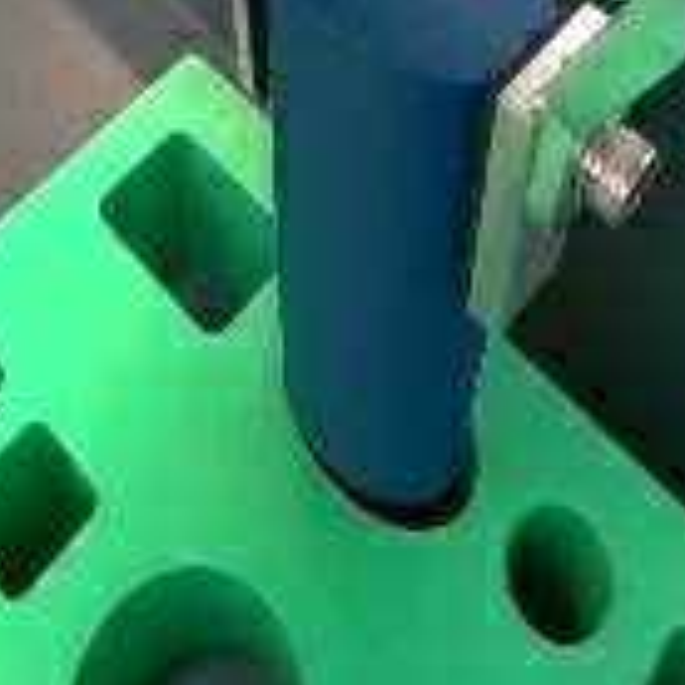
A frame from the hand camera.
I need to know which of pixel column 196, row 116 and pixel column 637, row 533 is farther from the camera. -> pixel column 196, row 116
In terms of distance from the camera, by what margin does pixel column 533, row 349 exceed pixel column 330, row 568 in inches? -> approximately 3 inches
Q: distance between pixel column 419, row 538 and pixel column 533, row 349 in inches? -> approximately 4 inches
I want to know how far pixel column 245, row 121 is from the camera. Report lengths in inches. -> approximately 10 inches
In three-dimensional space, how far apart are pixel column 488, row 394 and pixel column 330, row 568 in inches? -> approximately 2 inches
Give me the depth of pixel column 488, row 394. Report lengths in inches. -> approximately 8 inches
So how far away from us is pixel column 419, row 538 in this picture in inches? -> approximately 8 inches
